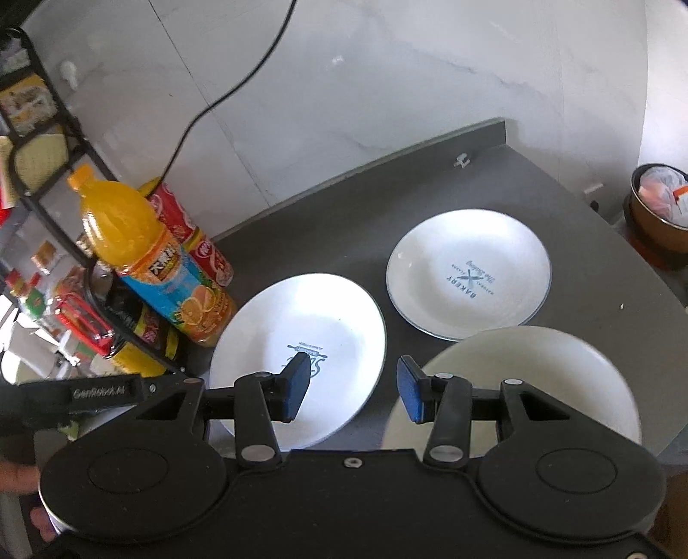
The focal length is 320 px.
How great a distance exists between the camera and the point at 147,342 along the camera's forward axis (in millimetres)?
327

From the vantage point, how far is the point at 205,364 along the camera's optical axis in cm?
39.9

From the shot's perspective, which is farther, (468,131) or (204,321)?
(468,131)

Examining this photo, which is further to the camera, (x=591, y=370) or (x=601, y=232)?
(x=601, y=232)

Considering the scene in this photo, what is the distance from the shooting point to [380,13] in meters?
0.313

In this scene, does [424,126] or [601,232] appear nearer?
[601,232]

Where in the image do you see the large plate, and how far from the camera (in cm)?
(327,314), 37.0 cm

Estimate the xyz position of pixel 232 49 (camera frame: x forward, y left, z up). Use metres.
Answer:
(0.305, 0.155, 0.300)

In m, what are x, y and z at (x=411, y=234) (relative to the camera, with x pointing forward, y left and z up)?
(0.372, -0.069, 0.059)

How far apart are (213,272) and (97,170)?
0.250m

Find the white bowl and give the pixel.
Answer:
[538,366]

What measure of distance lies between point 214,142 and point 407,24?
0.321m

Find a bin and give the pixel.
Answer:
[658, 215]

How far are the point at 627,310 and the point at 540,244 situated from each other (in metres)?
0.129

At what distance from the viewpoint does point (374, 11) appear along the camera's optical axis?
12.19 inches

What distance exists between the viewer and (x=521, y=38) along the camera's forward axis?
0.356 meters

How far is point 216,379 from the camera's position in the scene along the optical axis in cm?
33.0

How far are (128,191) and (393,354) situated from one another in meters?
0.336

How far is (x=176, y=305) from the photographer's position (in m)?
0.337

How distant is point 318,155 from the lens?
1.473ft

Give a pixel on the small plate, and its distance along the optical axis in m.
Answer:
(469,271), 0.344 m
